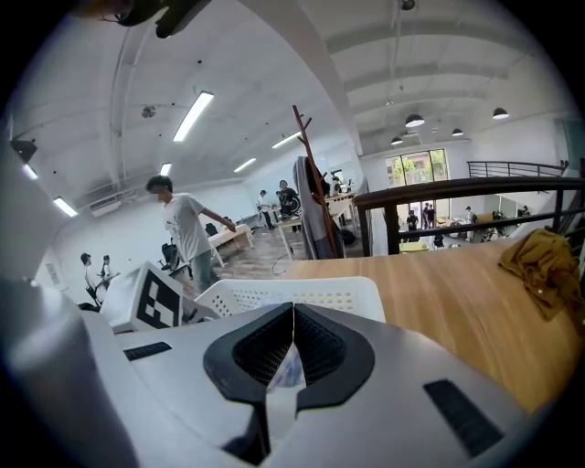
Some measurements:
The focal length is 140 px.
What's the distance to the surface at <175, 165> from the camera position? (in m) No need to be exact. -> 3.5 m
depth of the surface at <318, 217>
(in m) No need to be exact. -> 1.0 m
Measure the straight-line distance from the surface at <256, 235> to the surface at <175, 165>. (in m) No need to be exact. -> 3.9 m
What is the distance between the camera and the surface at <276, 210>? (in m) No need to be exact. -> 5.6 m
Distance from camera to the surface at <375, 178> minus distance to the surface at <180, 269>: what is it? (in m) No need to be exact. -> 1.8 m
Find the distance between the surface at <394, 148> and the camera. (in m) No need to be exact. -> 5.0 m
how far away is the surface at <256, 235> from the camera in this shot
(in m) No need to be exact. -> 5.4 m
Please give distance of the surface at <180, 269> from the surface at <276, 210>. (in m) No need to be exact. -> 4.3 m
